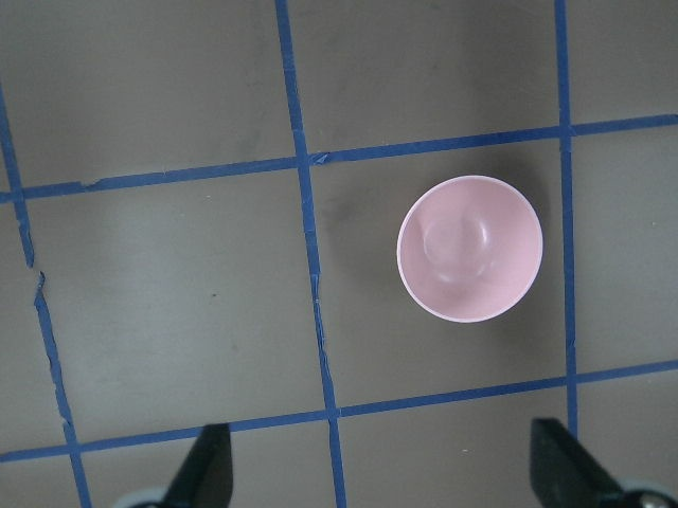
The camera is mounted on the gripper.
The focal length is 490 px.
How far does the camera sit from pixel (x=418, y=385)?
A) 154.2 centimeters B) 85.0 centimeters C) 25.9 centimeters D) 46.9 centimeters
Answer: D) 46.9 centimeters
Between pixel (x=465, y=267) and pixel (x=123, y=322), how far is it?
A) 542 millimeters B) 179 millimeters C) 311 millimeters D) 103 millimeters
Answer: C) 311 millimeters
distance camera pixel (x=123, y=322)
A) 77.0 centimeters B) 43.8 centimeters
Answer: B) 43.8 centimeters
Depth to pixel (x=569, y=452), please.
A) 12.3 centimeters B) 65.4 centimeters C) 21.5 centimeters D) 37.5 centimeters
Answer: A) 12.3 centimeters
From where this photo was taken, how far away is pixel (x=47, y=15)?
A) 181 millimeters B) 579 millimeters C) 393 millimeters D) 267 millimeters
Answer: C) 393 millimeters
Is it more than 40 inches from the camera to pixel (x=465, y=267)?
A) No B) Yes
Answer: A) No
